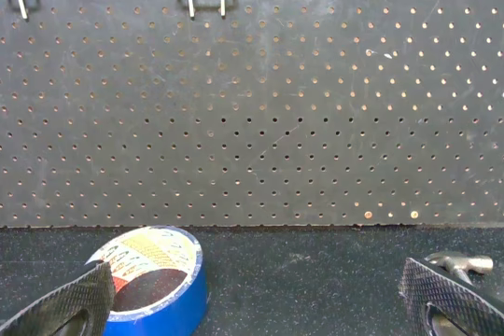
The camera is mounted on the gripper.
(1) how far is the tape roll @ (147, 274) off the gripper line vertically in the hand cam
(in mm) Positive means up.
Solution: -138
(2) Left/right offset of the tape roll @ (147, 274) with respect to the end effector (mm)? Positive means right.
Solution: -101
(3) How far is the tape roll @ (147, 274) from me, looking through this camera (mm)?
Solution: 273
